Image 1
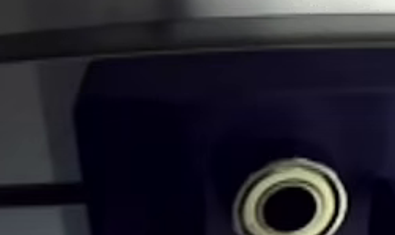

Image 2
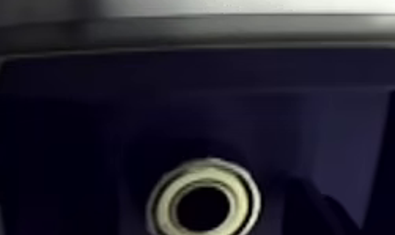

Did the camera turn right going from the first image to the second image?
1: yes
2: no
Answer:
1
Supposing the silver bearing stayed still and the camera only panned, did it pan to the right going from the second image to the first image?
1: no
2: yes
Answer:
1
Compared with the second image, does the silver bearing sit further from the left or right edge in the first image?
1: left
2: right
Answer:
1
